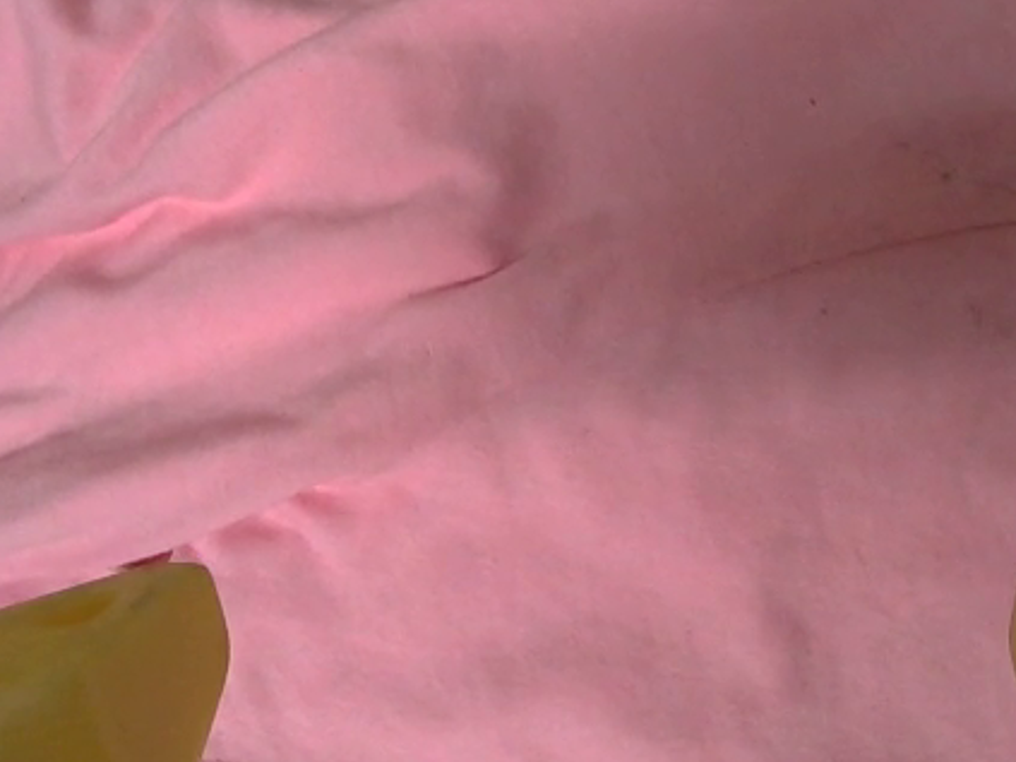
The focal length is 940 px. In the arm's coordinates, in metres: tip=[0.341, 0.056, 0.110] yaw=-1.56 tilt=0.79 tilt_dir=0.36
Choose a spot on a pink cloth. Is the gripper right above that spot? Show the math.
Pink cloth: pixel (565, 239)
Going straight down, the gripper lands at: (779, 562)
Gap right in the picture ≈ -0.042 m
Gap up in the picture ≈ 0.068 m
Picture right, in the arm's axes = (cos(yaw), sin(yaw)) = (cos(-1.56), sin(-1.56)) = (0.011, -1.000)
Picture up, in the arm's axes = (-sin(yaw), cos(yaw)) = (1.000, 0.011)
Move = gap right * picture right + gap up * picture up = -0.042 * (0.011, -1.000) + 0.068 * (1.000, 0.011) = (0.068, 0.043) m
New position = tip + move = (0.341, 0.056) + (0.068, 0.043) = (0.409, 0.099) m
Distance to move = sqrt(0.068^2 + 0.043^2) = 0.080 m
Lined up (within 0.02 m)? 0.080 >= 0.02, so no
